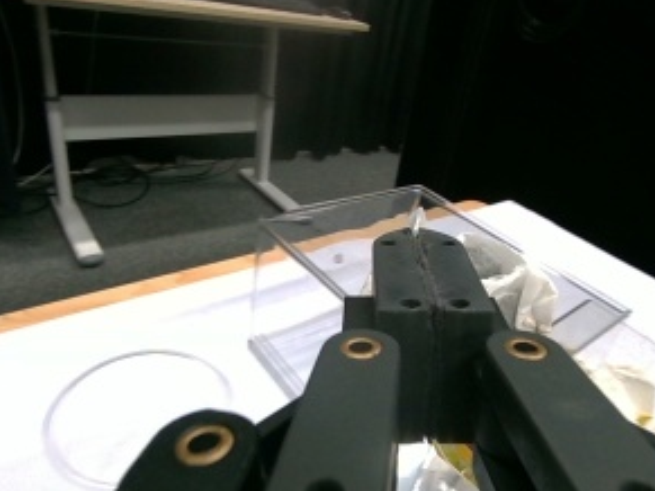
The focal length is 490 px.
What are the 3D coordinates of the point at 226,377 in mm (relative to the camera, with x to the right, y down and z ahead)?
(-69, 91, 345)

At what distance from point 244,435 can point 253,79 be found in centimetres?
201.0

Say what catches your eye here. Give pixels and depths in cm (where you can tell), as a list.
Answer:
- box (327, 237): 35.8 cm
- clear ring (133, 417)

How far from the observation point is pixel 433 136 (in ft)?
4.81

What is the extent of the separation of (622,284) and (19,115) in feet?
5.38

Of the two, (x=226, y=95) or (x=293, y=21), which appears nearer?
(x=293, y=21)

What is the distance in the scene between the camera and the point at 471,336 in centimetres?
8.0

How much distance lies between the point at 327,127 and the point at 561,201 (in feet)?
4.73

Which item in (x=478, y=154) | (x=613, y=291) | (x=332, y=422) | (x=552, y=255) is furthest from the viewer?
(x=478, y=154)

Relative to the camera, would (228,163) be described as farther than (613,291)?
Yes

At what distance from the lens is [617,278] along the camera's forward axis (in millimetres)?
546

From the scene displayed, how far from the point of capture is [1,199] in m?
1.39

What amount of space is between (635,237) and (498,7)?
0.68 metres

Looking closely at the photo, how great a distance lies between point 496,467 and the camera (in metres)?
0.07

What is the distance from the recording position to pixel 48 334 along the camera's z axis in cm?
35.4

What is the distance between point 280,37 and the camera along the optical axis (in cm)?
200.7

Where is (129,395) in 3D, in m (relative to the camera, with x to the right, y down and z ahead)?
(-0.126, 0.096, 0.321)

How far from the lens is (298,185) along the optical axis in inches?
82.22
